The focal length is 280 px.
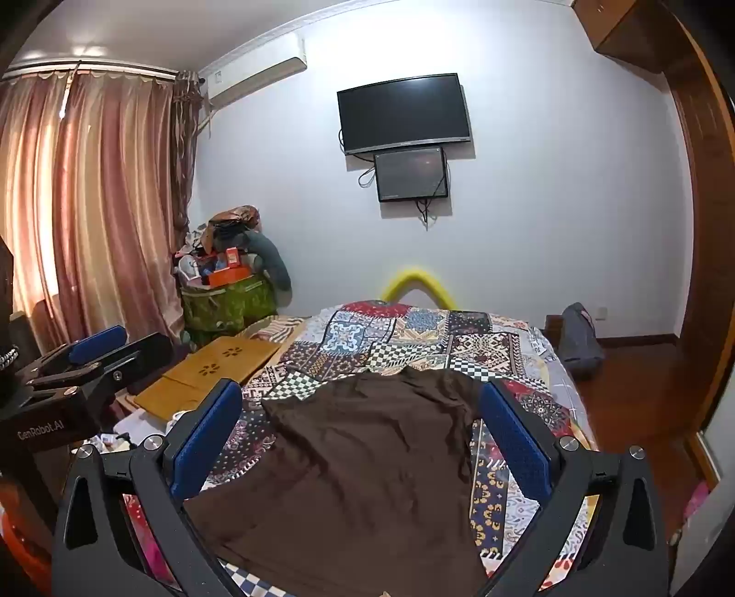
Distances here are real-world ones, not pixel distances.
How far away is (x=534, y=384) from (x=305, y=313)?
166.8 cm

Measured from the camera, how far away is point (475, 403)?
0.454 meters

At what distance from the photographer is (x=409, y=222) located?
1589 millimetres

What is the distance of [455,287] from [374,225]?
61.0 centimetres

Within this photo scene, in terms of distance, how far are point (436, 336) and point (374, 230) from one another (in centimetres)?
99.2

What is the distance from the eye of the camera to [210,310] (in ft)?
5.517

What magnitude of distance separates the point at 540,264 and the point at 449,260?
0.567m

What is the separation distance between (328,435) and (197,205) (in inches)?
90.58

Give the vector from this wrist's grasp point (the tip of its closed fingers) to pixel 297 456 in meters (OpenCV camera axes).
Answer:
(-0.092, 0.191, 0.249)

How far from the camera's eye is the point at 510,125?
119.6 cm

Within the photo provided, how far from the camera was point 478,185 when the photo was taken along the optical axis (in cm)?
138.6

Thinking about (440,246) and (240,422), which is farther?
(440,246)

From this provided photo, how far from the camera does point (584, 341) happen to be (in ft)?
3.777

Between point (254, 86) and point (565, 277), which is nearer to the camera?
point (565, 277)

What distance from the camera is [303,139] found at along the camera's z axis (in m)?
1.600

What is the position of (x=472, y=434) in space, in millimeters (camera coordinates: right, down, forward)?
(172, 195, 374)

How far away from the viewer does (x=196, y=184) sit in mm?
1966

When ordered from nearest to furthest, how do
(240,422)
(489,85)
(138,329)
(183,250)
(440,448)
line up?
(440,448), (240,422), (489,85), (138,329), (183,250)

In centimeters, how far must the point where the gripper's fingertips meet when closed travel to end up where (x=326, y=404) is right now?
44.1

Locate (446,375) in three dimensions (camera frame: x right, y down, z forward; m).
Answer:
(0.178, 0.142, 0.547)

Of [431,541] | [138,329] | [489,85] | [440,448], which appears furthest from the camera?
[138,329]

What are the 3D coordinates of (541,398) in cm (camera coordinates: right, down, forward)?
(33.3, 17.0, 42.0)

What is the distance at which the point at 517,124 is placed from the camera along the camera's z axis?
3.864 feet

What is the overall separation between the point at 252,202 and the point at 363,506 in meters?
2.015

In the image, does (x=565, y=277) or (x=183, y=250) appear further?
(x=183, y=250)

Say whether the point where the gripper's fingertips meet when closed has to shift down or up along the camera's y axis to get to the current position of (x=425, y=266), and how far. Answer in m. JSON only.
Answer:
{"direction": "up", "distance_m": 0.268}

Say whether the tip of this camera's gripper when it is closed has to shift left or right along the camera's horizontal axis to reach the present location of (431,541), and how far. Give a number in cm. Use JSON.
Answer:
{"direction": "right", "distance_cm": 7.8}
